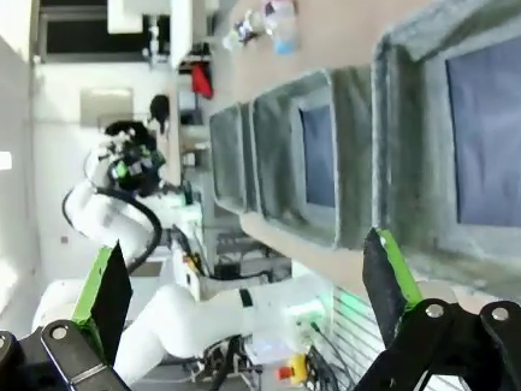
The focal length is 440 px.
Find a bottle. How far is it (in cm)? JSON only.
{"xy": [279, 13], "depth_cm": 73.8}
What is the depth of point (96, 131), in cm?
559.1
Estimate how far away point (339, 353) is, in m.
0.892
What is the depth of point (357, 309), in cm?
83.3
